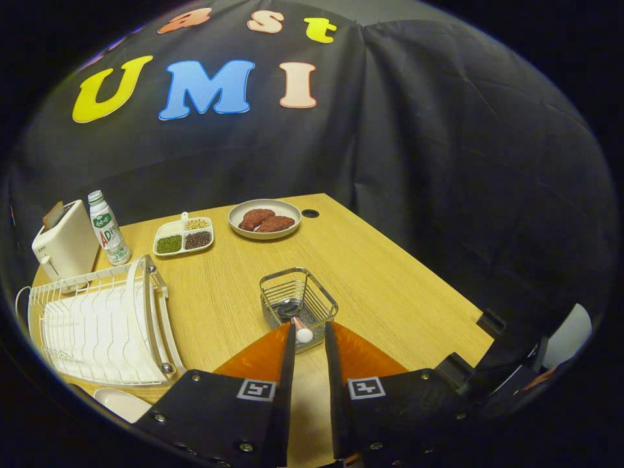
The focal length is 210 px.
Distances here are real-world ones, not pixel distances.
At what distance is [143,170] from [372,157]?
955 millimetres

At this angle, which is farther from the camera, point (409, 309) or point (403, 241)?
point (403, 241)

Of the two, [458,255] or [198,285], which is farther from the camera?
[458,255]

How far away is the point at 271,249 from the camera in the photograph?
1.519 feet

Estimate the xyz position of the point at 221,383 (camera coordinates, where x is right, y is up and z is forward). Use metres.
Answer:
(-0.036, -0.068, 0.059)

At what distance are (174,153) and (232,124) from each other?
0.24 m

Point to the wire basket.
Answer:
[298, 300]

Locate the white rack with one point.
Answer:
(101,322)

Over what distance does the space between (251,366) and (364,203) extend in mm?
1009

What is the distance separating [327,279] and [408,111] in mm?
909

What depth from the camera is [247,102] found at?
636 millimetres

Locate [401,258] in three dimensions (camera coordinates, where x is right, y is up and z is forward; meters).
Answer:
(0.209, -0.064, 0.466)

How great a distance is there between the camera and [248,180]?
793 mm

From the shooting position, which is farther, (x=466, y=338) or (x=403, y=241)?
(x=403, y=241)

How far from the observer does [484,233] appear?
1.999 feet

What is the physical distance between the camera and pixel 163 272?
0.36 m

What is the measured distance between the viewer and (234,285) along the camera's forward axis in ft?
1.15

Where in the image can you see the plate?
(121, 403)

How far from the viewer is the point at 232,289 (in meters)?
0.34

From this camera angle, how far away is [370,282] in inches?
15.39
